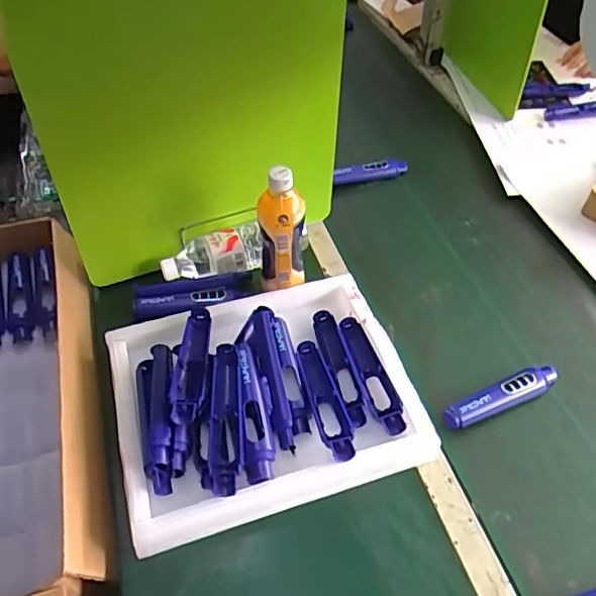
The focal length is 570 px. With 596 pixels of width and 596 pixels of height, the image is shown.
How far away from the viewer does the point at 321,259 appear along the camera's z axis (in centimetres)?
90.7

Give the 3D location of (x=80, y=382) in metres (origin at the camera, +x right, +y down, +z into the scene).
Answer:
(-0.294, 0.114, 0.766)

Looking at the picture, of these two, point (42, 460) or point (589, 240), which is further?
point (589, 240)

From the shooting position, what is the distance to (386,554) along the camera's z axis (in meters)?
0.614

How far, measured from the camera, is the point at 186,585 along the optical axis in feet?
1.920

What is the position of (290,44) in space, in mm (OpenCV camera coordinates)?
(-8, -282, 631)

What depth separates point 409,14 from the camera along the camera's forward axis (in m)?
1.483

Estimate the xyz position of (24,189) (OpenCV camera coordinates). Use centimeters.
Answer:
(-48.9, -19.4, 101.3)

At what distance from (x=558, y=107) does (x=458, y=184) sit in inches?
14.45

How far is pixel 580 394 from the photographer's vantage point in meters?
0.749

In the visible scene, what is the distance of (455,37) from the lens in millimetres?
1237

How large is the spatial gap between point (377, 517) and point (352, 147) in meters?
0.801

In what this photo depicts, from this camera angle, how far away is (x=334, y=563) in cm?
60.6

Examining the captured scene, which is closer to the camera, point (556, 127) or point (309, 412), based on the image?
point (309, 412)

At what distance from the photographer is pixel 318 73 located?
697 millimetres

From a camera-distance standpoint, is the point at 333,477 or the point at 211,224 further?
the point at 211,224

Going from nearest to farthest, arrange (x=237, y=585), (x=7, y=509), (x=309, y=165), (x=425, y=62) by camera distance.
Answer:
(x=237, y=585), (x=7, y=509), (x=309, y=165), (x=425, y=62)

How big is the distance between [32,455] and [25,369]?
14.5 cm

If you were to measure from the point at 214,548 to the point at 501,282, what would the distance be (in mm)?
574

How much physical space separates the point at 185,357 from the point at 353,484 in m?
0.255

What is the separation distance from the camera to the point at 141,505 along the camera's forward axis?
61.0 cm

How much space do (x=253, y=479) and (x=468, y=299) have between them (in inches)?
17.33

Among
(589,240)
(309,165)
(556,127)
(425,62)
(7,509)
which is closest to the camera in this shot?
(7,509)
